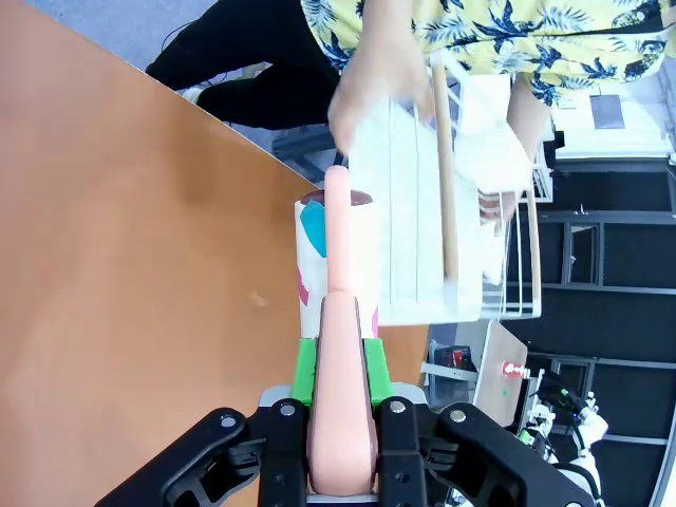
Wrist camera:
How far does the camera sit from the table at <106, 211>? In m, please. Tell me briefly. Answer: 0.38 m, roughly.
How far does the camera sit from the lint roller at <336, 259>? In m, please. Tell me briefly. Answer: 0.17 m, roughly.
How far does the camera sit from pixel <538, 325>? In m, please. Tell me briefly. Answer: 4.23 m, roughly.
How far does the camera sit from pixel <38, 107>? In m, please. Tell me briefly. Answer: 0.30 m, roughly.
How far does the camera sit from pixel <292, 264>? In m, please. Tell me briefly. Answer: 0.62 m, roughly.
